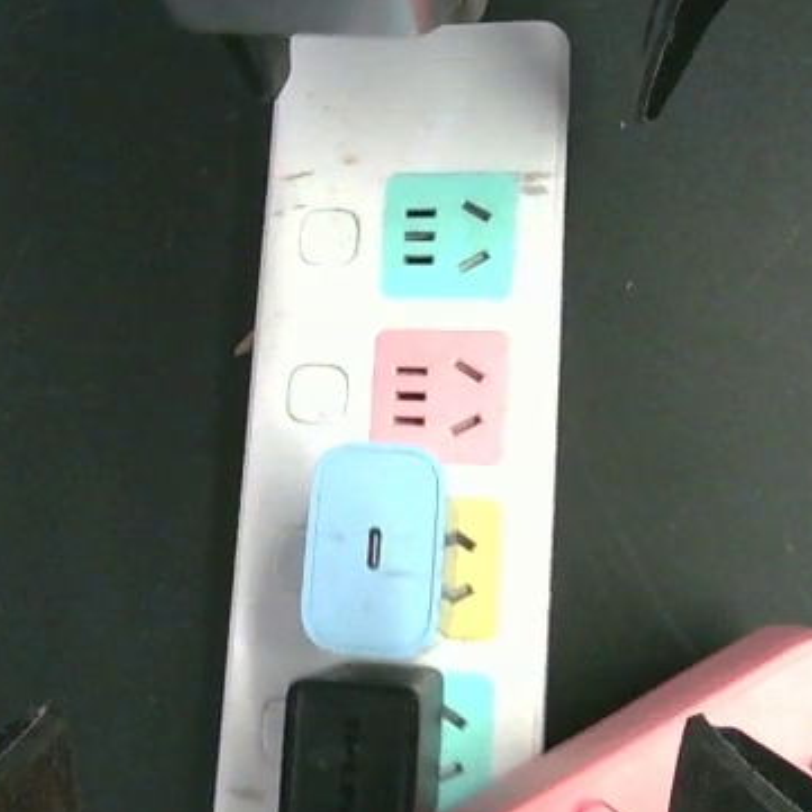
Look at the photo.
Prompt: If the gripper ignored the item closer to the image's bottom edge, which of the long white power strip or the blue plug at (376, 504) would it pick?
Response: the long white power strip

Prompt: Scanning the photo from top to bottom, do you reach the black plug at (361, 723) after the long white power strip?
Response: yes

